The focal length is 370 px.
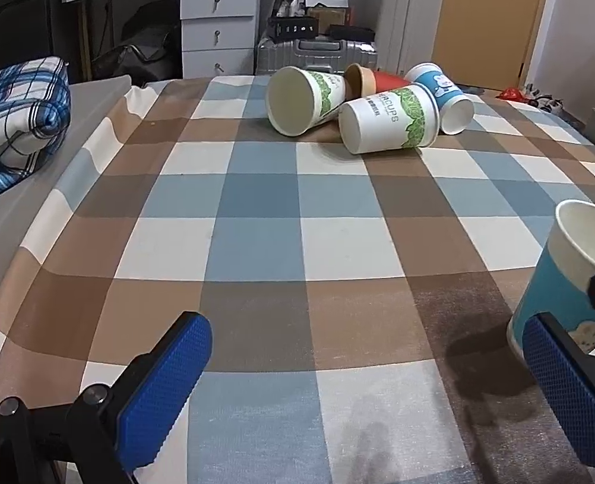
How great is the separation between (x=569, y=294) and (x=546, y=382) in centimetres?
6.7

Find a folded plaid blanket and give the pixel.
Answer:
(5, 116)

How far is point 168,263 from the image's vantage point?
0.231m

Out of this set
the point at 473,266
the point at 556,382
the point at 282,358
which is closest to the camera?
the point at 556,382

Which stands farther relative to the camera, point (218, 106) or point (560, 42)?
point (560, 42)

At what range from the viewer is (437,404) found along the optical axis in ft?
0.524

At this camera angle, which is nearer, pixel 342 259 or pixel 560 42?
pixel 342 259

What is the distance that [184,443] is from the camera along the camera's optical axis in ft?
0.477

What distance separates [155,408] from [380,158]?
315 mm

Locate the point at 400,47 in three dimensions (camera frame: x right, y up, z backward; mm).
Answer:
(431, 865, -1413)

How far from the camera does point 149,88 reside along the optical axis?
0.434 meters

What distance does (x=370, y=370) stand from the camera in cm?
17.7

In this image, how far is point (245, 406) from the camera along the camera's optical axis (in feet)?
0.530

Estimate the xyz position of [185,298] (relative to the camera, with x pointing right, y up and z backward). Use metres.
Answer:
(-0.067, -0.034, -0.210)

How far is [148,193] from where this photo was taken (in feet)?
0.947

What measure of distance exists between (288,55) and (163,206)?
1.170 meters

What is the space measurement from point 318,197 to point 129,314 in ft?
0.555

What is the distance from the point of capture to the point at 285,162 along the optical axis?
13.08 inches
